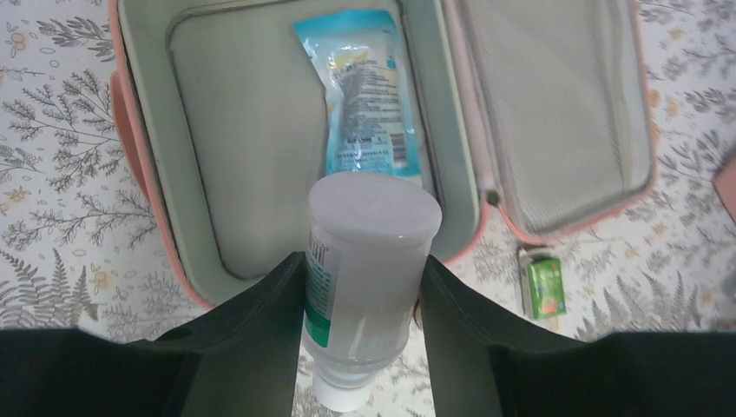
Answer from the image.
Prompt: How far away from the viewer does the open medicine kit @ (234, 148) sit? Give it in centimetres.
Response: about 32.5 cm

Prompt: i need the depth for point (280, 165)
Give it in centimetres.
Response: about 33.1 cm

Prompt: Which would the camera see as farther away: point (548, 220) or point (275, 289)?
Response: point (548, 220)

